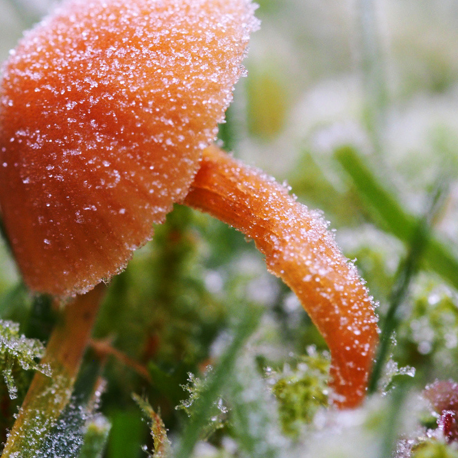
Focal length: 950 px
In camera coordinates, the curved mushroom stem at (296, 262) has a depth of 5.6 centimeters.
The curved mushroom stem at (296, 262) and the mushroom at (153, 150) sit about 1.1 centimeters from each other.
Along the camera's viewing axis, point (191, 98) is 5.4 centimeters out.
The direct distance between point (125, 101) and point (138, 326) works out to 2.5 centimeters.
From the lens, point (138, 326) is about 7.5 centimeters away.
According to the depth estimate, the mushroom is 5.4 centimeters from the camera.
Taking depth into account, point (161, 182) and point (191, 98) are 0.5 centimeters apart.
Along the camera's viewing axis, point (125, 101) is 5.5 centimeters out.
